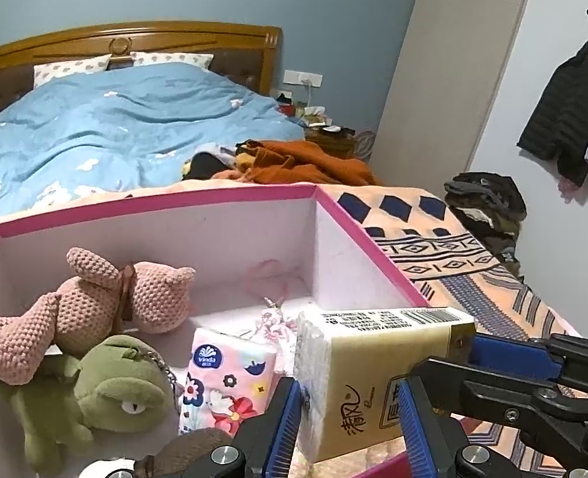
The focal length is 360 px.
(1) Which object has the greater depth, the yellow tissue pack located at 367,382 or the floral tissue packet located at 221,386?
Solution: floral tissue packet
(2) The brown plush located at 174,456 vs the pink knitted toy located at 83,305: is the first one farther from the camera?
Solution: no
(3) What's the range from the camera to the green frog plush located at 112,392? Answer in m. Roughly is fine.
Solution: 0.17
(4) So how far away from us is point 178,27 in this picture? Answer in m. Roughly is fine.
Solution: 1.65
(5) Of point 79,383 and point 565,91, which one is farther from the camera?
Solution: point 565,91
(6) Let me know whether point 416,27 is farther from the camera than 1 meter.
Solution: yes
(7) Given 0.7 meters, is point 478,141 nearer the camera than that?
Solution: no
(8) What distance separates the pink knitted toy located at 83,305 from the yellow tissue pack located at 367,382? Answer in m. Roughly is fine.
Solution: 0.20
